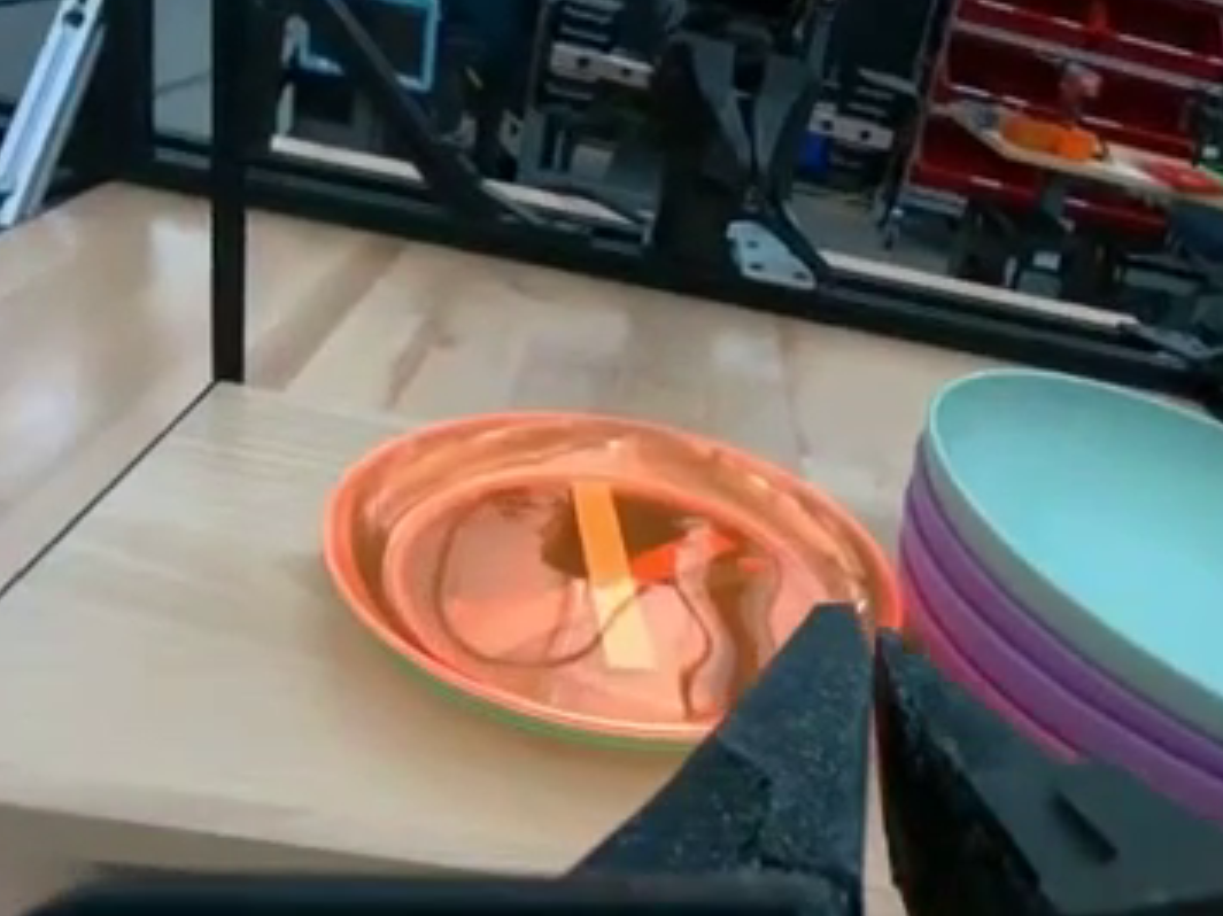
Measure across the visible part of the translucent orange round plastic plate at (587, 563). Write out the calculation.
Physical size ≈ 15.2 cm
Edges: (324, 531), (895, 626)
Size in the image = √((895 − 324)² + (626 − 531)²) = 579 px
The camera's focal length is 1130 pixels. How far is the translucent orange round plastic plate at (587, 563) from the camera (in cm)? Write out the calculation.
Distance = focal length × physical size ÷ size in the image = 1130 × 15.2 ÷ 579 = 29.7 cm
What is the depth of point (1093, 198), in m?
3.071
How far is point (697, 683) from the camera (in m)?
0.281
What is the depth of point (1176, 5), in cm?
345.3
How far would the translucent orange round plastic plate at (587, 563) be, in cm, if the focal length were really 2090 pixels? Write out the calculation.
Distance = focal length × physical size ÷ size in the image = 2090 × 15.2 ÷ 579 = 54.9 cm
